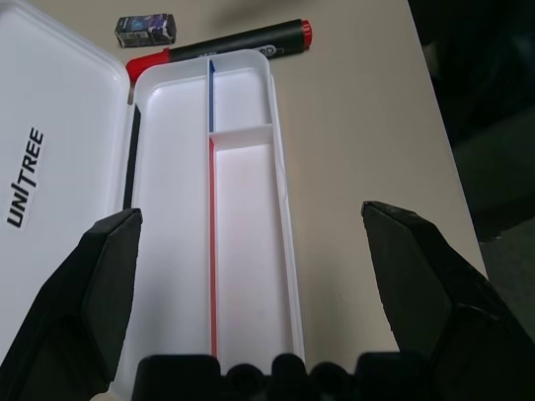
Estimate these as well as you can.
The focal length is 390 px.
**What's the end-to-end length of the small dark eraser block (m)?**
Roughly 0.043 m at its longest.

**What gripper opening do I need for the small dark eraser block (m)?**
Maybe 0.020 m.

**Quick one: depth of the marker (m)?**
Around 0.253 m.

